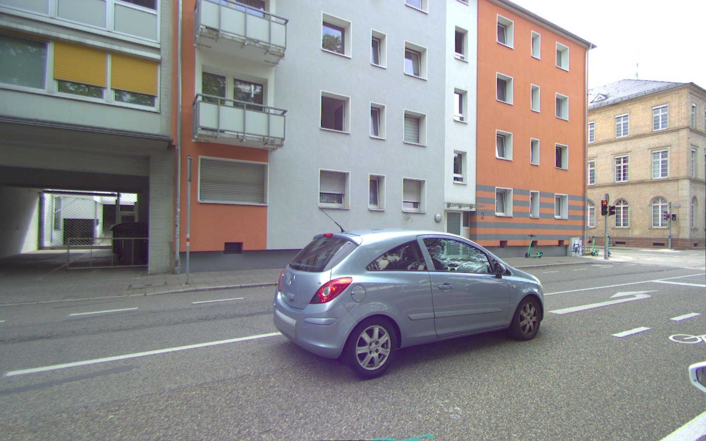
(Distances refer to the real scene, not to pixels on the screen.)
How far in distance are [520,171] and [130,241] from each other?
17864 millimetres

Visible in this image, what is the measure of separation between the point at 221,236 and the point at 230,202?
1071mm

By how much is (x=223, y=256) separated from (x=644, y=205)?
37879 mm

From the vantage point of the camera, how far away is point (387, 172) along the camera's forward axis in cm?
1459

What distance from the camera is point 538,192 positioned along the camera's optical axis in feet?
64.8

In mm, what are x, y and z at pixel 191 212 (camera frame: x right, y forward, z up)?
(-4934, 10871, 300)

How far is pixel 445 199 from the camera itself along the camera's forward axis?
1631cm

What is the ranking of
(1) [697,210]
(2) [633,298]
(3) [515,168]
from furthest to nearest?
(1) [697,210]
(3) [515,168]
(2) [633,298]

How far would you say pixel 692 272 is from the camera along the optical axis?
492 inches

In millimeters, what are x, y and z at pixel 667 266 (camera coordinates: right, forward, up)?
(12540, 14541, -1675)

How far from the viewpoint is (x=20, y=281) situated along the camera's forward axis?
862cm

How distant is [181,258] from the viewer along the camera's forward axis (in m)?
10.9

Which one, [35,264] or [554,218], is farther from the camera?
[554,218]

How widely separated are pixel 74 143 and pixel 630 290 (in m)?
14.4

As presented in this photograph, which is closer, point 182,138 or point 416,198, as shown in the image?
point 182,138

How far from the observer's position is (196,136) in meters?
10.7

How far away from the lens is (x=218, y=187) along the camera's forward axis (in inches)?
455

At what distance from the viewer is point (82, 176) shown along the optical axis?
45.4 feet

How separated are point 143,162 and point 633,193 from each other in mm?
39980

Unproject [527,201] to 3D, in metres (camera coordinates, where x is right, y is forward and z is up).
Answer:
(9.15, 19.30, 1.09)

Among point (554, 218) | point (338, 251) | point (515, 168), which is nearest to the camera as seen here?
point (338, 251)

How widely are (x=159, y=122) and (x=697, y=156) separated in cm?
4329

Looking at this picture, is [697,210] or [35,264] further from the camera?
[697,210]
